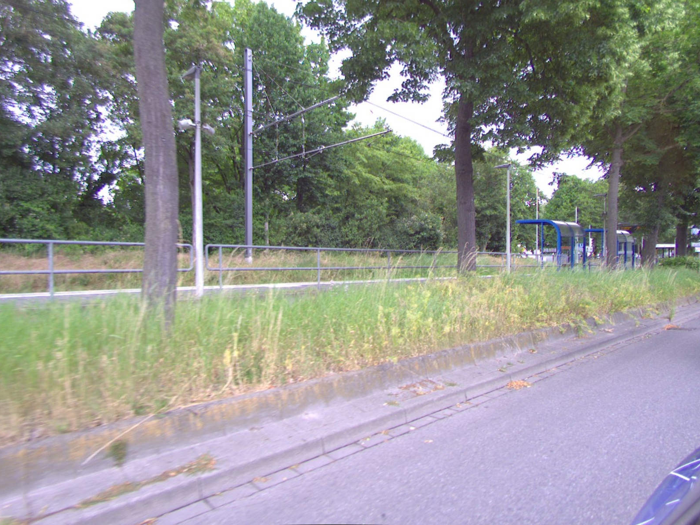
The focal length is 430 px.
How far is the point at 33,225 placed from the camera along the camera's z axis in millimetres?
16499

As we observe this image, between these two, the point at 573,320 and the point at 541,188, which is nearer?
the point at 573,320

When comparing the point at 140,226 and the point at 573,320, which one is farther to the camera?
the point at 140,226

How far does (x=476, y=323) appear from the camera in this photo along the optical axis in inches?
250

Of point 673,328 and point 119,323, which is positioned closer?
point 119,323

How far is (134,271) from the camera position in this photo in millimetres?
16954

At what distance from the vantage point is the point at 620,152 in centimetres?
1485

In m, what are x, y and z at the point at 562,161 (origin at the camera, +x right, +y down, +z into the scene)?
(5.41, -2.47, 11.19)

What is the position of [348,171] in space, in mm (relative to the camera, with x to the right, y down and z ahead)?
(-115, -5277, 26118)

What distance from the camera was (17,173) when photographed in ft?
52.5

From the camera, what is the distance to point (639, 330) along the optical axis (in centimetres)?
901

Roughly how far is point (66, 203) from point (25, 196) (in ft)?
6.40

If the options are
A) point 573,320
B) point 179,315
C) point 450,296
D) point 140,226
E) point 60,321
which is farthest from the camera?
point 140,226

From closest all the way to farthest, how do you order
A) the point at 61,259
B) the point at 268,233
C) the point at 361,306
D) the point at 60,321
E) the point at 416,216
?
the point at 60,321 < the point at 361,306 < the point at 61,259 < the point at 268,233 < the point at 416,216

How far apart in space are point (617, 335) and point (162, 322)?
787cm

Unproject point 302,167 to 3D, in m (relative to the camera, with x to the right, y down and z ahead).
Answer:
(-2.66, -5.07, 23.97)

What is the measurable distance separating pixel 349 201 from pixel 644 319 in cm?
1953

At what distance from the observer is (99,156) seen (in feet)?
84.5

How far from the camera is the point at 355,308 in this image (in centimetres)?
502

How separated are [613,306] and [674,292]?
480 cm

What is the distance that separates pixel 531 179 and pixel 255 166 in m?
36.7

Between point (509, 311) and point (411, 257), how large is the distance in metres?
24.0

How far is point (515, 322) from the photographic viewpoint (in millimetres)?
6468
